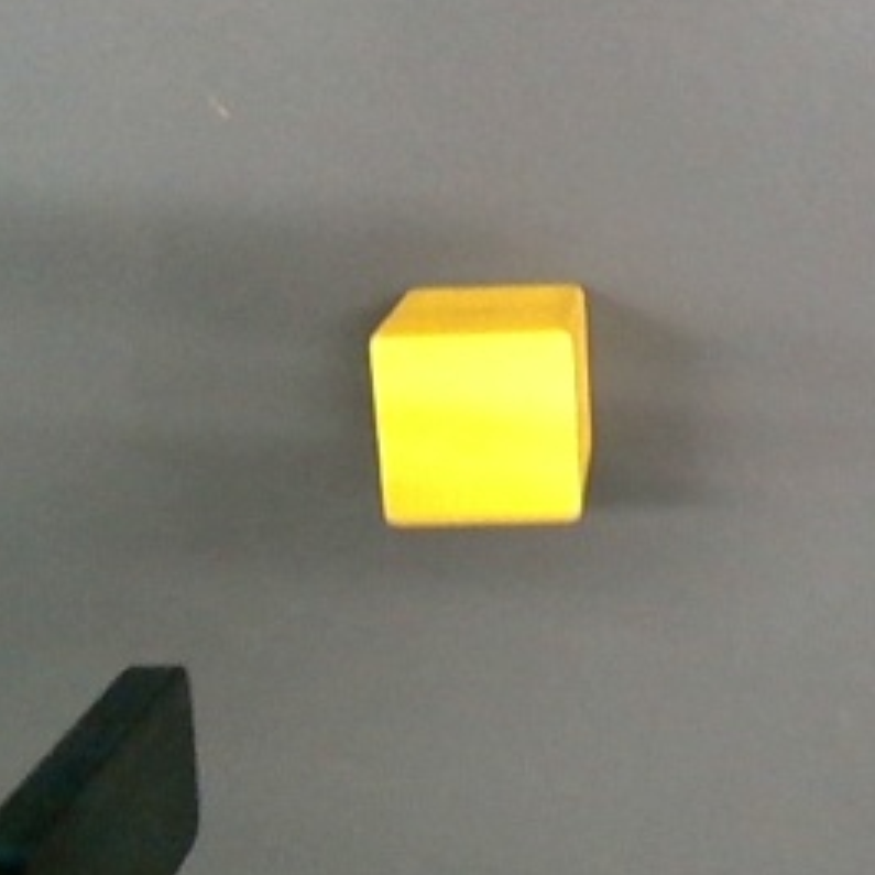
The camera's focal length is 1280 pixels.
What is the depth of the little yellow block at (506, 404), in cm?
29.8
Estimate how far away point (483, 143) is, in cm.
34.4
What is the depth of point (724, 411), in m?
0.356
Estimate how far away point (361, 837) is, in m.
0.381
